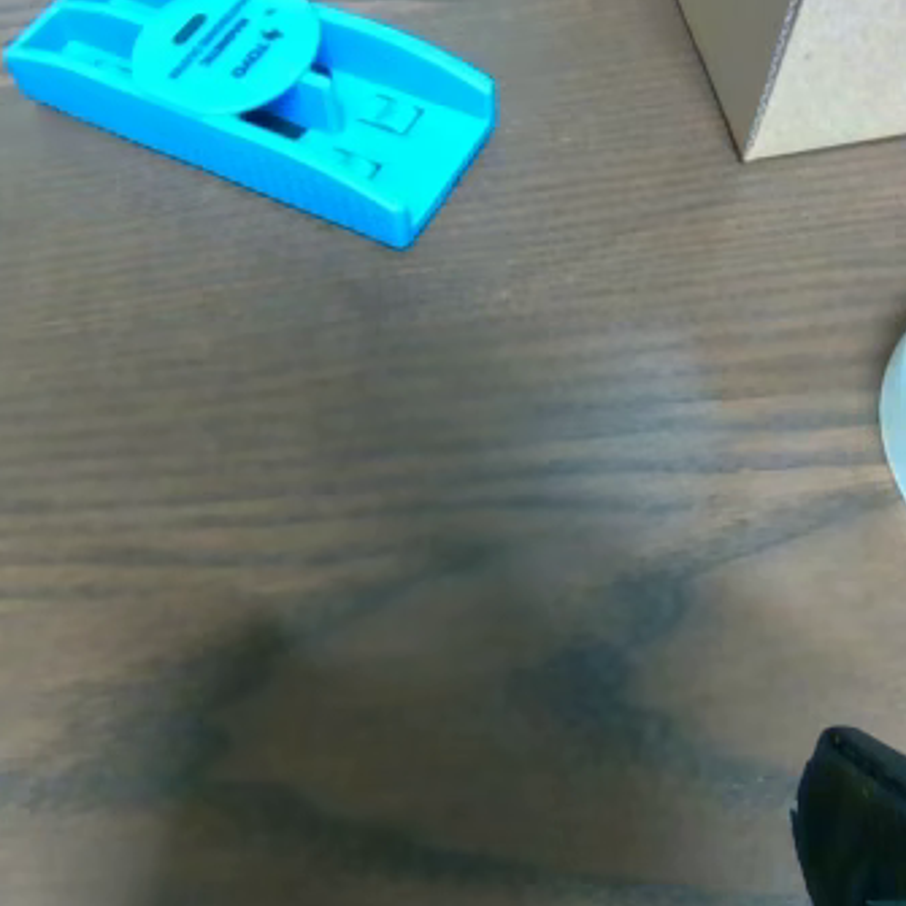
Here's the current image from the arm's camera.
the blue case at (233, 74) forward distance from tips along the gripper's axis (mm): 187
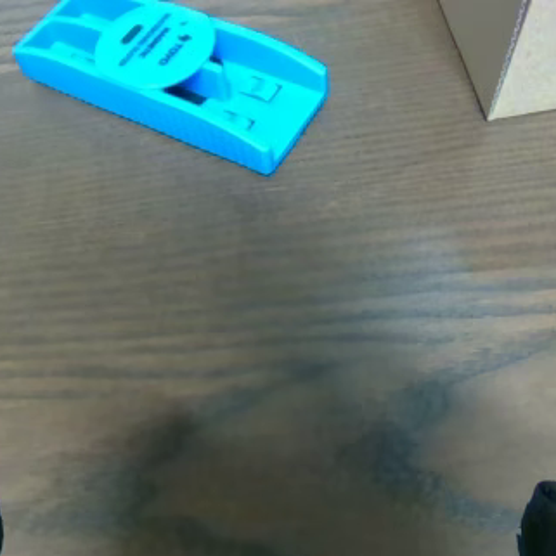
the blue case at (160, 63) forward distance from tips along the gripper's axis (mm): 187
